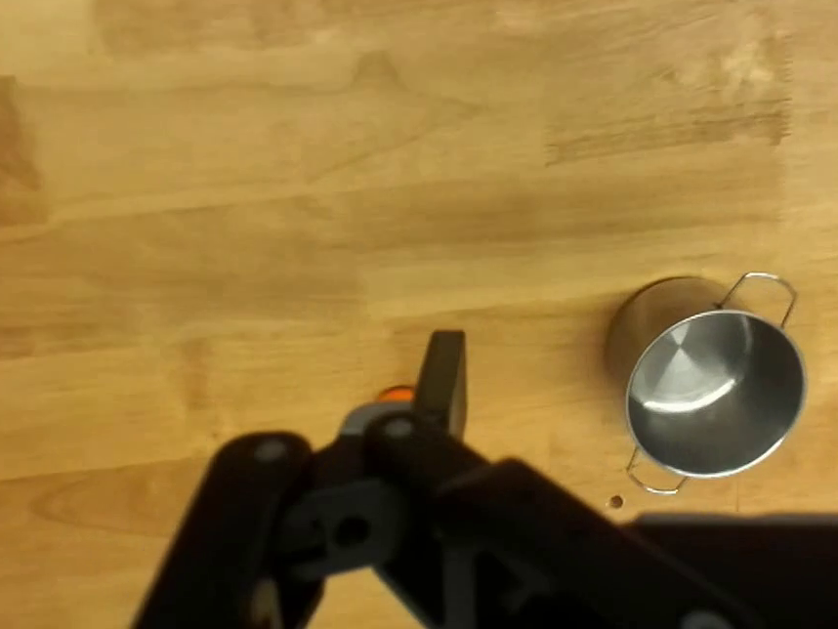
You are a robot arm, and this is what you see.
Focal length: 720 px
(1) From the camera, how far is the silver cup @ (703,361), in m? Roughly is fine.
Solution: 0.43 m
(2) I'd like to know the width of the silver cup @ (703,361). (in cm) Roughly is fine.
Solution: 10 cm
